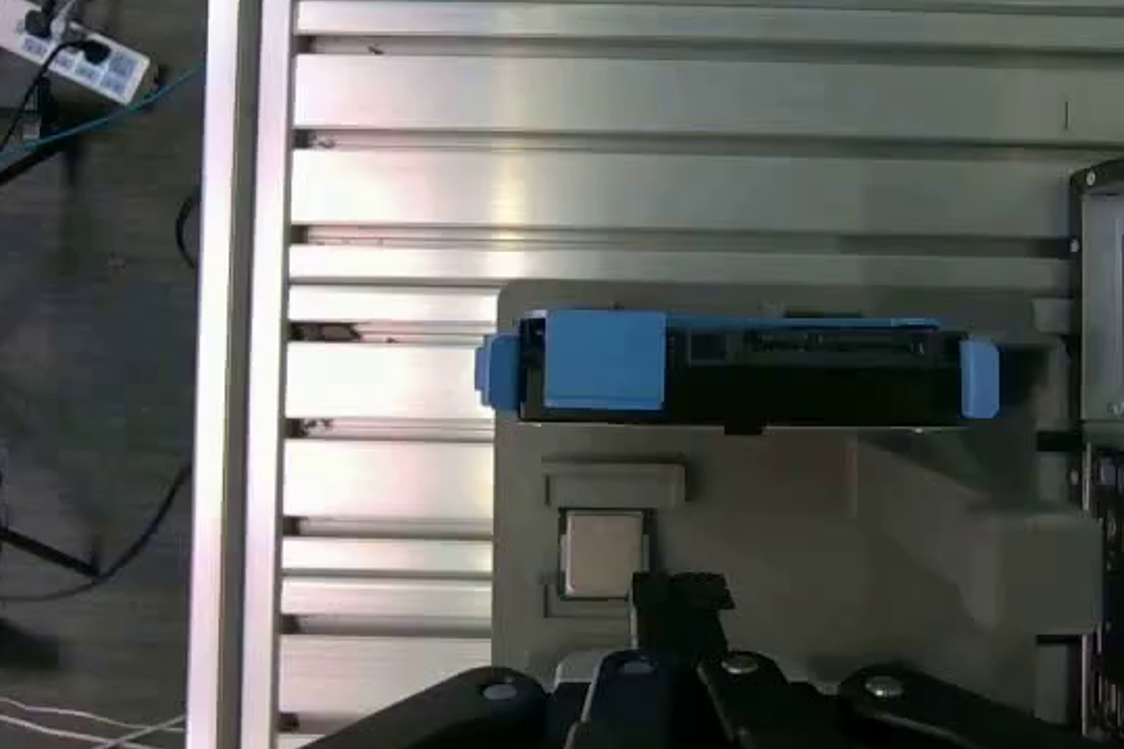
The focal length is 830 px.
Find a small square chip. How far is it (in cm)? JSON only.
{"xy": [602, 550], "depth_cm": 31.8}
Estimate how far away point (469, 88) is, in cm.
34.3
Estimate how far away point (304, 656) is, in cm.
33.5
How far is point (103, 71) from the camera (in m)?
1.17
